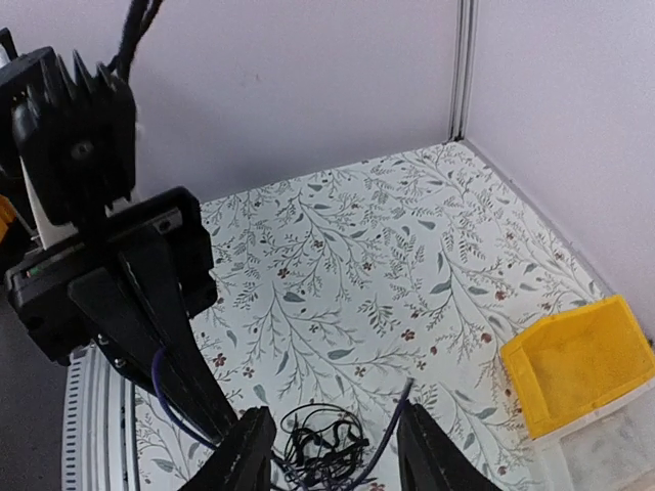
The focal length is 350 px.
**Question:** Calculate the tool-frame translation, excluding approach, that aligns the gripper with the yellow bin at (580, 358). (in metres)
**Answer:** The gripper should go 0.333 metres right and 0.204 metres down.

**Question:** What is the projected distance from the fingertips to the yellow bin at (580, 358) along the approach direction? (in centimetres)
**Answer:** Roughly 19.9 centimetres ahead of the tips.

